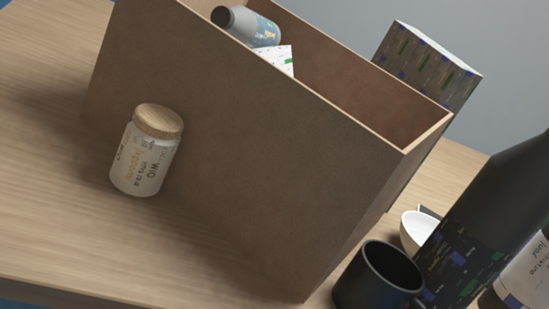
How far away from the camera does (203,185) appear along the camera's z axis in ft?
1.999

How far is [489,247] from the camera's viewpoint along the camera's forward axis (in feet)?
1.819

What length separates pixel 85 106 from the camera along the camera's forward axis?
0.680 meters

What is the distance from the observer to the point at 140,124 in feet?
1.823

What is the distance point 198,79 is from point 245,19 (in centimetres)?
14.2

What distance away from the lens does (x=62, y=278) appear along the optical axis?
1.496ft

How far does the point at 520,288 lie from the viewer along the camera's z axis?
27.42 inches

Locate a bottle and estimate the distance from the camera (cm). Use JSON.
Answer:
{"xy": [246, 26], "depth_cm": 67.6}

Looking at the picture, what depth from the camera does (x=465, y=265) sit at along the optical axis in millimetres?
569

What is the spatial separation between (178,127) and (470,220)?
0.352 metres

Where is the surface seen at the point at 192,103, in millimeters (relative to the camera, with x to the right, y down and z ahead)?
(-98, -61, 591)

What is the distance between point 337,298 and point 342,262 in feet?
0.302

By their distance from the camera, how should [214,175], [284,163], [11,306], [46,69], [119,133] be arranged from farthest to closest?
[11,306] → [46,69] → [119,133] → [214,175] → [284,163]

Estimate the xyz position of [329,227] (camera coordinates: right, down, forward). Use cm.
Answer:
(6.0, 8.0, 53.8)

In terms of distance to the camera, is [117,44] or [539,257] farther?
[539,257]

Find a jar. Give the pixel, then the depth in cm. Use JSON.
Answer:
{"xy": [146, 150], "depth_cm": 56.2}

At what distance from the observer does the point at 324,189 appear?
0.531 m

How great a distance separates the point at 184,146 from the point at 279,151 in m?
0.134

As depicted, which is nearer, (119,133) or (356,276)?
(356,276)
